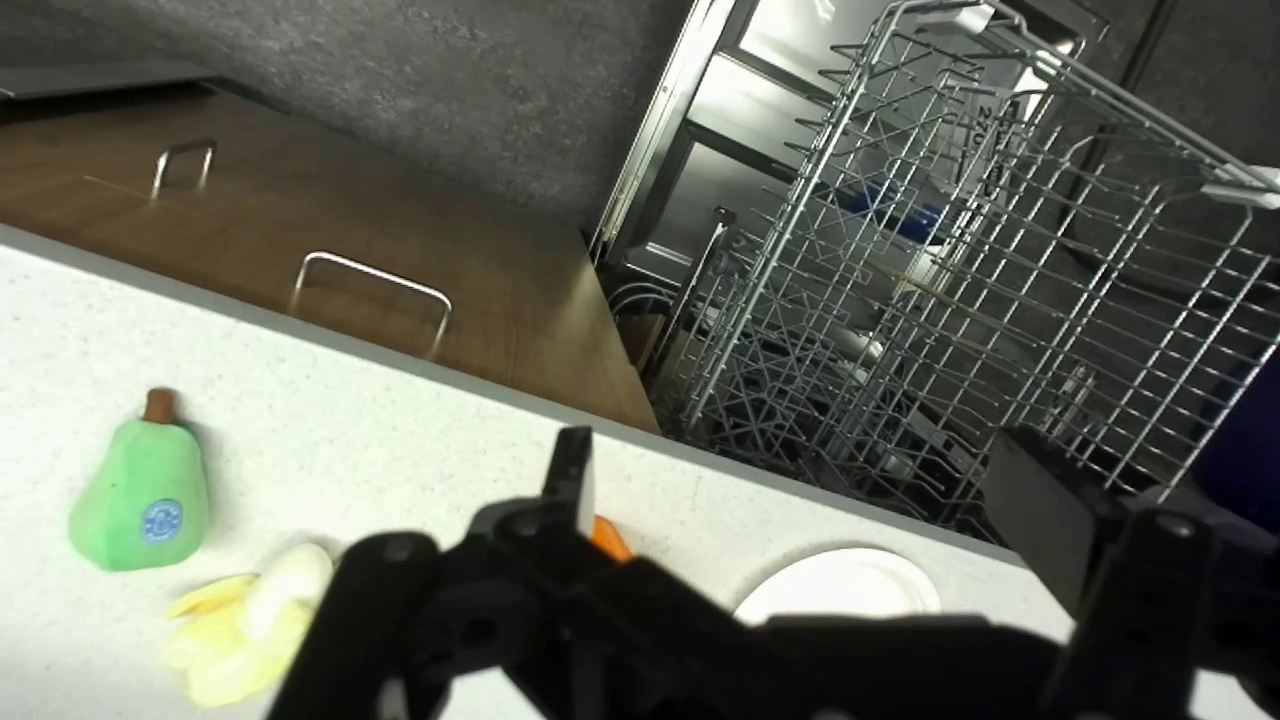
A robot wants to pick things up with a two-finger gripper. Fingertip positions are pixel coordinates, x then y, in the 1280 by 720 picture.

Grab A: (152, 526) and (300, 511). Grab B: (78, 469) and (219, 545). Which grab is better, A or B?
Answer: B

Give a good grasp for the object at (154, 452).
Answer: [[53, 498], [211, 487]]

